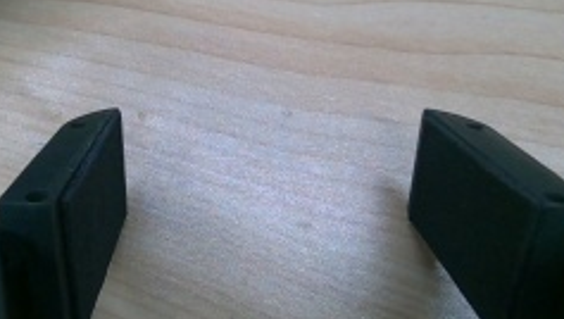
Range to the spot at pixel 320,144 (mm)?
Approximately 115 mm
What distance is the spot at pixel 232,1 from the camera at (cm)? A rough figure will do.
Approximately 13 cm
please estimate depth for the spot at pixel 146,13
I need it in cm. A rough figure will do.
Approximately 13 cm
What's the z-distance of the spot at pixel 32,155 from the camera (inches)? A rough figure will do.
Approximately 4 in
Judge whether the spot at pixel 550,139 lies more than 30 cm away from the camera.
No
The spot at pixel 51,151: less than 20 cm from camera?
Yes
